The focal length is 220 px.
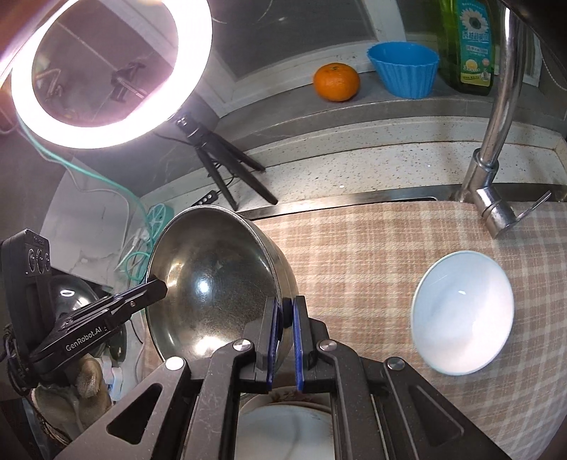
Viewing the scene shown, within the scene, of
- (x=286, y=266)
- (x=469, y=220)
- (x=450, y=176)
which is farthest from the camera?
(x=450, y=176)

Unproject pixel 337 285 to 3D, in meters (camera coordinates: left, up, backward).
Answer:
(-0.063, -0.048, -0.255)

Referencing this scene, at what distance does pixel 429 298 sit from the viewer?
0.17 m

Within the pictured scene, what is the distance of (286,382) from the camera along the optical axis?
0.23m

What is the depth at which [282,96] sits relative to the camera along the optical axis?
1.198ft

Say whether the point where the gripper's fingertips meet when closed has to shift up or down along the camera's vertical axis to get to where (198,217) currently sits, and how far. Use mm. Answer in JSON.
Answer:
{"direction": "up", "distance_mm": 59}

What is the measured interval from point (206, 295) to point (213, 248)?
43mm

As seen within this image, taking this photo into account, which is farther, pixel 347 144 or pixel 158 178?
pixel 158 178

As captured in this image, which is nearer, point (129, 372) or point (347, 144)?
point (347, 144)

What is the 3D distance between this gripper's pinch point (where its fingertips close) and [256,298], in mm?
38

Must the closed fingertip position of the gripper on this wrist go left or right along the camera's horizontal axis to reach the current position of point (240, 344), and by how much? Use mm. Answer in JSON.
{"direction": "left", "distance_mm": 18}

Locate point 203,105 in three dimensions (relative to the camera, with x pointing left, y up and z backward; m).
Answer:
(0.179, 0.311, -0.390)

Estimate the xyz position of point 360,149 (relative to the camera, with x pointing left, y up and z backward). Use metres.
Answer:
(-0.135, 0.173, -0.349)

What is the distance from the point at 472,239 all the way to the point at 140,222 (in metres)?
0.80

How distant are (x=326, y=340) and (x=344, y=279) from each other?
18.0 centimetres

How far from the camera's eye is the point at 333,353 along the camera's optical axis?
0.07 meters

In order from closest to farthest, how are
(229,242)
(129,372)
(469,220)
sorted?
(229,242)
(469,220)
(129,372)

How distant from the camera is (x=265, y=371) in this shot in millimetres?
69

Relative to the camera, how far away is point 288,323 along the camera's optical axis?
0.381 feet

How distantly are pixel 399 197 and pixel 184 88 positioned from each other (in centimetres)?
31.7

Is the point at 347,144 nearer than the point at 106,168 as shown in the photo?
Yes

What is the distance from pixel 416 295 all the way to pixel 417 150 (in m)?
0.27

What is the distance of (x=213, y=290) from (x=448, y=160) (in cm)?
38.7

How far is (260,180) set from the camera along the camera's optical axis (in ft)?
1.39

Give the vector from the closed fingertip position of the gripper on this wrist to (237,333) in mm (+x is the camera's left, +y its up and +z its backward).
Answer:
(39, -35, -35)

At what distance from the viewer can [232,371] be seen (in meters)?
0.06

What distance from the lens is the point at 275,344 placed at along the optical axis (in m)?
0.09
